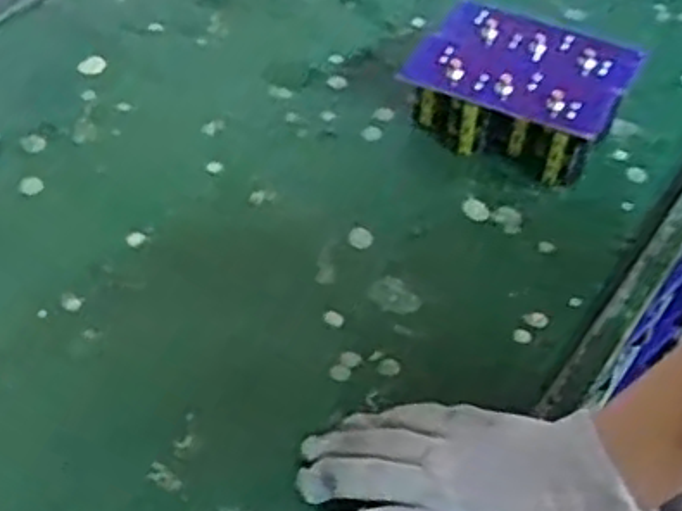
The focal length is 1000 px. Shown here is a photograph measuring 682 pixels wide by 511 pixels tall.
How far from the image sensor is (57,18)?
792 millimetres

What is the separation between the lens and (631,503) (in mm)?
495

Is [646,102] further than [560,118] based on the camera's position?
Yes

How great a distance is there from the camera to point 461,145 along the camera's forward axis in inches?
28.57

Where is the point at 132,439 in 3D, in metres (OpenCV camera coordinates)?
(-0.117, 0.103, 0.551)

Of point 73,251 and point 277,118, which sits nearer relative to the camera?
point 73,251

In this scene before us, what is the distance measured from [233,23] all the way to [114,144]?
0.576 feet

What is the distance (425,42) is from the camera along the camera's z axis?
73.5 centimetres

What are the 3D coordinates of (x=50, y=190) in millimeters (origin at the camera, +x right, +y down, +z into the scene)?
(-198, -44, 676)

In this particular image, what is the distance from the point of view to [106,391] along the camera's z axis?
22.39 inches

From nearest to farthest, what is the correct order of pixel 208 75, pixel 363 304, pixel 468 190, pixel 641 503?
pixel 641 503
pixel 363 304
pixel 468 190
pixel 208 75

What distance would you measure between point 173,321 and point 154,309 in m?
0.017

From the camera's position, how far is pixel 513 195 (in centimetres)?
70.8

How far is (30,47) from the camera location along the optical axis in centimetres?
76.2

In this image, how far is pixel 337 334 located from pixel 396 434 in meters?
0.092

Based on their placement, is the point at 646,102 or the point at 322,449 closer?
the point at 322,449

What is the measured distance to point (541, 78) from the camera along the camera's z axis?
704 millimetres

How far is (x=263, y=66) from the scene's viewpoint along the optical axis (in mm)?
788

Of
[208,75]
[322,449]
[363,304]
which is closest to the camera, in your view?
[322,449]

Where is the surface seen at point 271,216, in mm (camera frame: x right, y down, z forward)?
(-47, -26, 675)

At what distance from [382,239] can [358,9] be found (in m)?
0.252

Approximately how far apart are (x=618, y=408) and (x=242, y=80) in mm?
408

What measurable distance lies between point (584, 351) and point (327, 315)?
155 mm
